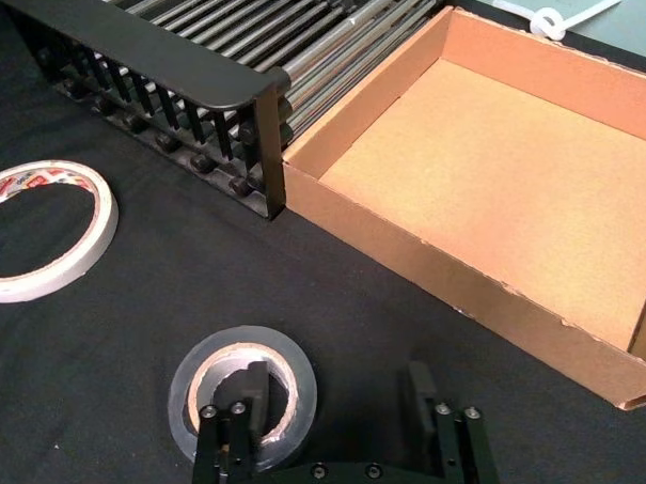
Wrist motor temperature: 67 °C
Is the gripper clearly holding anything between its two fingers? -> No, nothing is clearly held
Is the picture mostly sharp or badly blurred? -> Mostly sharp
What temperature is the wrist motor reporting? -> The wrist motor is reporting 67 °C.
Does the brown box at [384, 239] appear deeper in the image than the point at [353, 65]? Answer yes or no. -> No
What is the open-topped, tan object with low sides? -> A cardboard box
